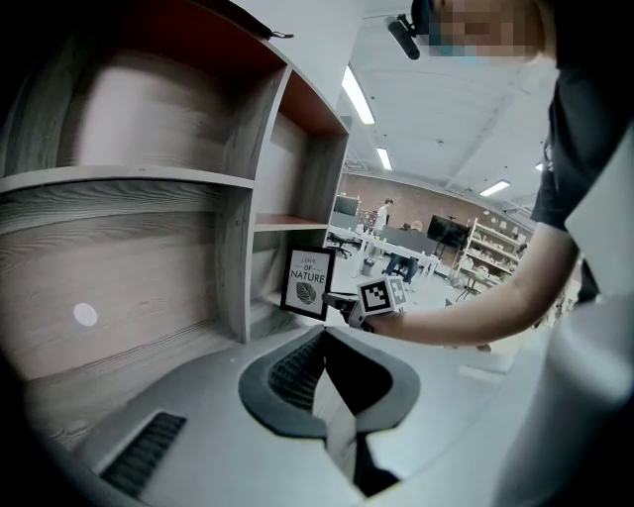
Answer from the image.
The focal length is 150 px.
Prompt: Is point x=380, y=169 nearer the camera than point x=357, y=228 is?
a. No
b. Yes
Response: a.

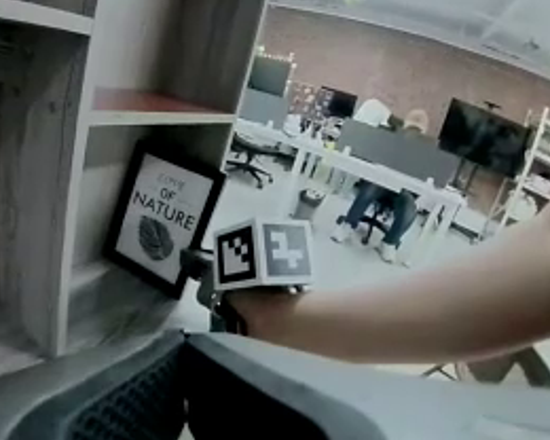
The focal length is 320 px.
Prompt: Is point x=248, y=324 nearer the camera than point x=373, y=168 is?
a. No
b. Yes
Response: b.

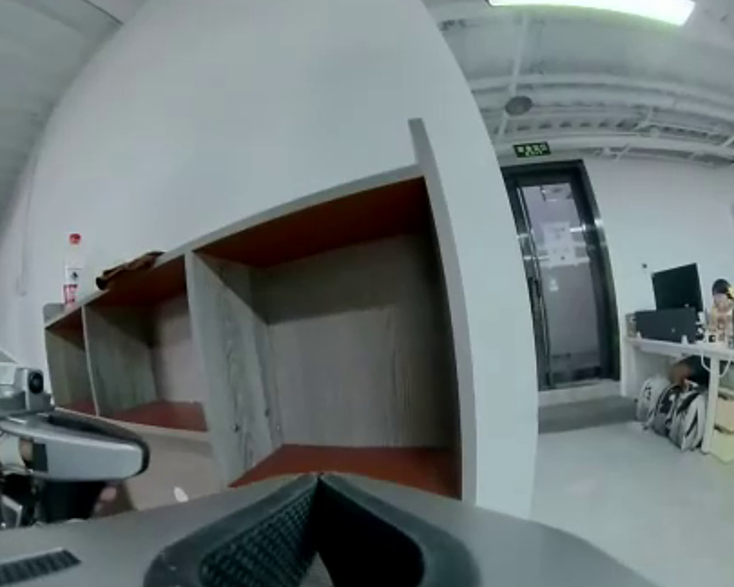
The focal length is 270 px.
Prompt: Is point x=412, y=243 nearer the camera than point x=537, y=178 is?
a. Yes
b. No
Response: a.

